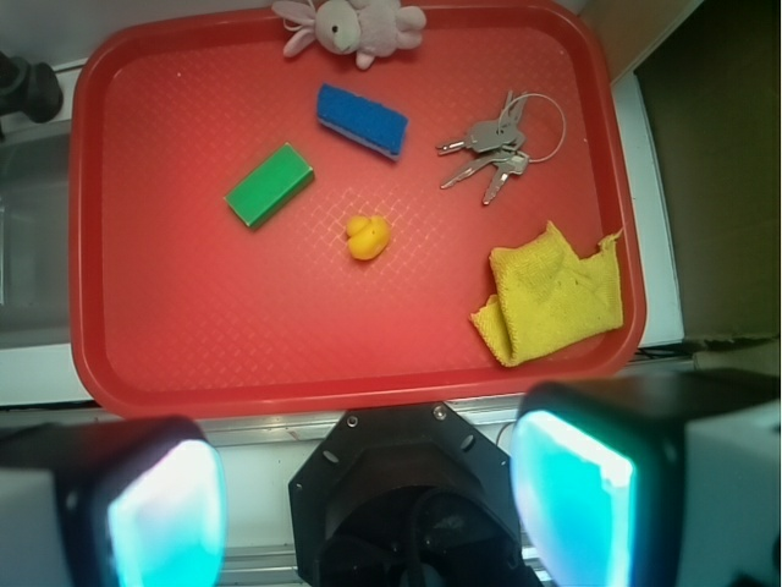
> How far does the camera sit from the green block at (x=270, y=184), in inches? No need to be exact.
11 in.
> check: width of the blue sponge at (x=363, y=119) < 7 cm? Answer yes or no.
Yes.
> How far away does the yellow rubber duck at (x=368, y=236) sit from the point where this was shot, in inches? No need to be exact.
10 in.
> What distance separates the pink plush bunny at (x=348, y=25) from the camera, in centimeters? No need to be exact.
28 cm.
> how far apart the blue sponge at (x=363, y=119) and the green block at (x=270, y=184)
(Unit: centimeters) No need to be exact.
8 cm.
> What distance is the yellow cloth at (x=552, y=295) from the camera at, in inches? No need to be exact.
11 in.
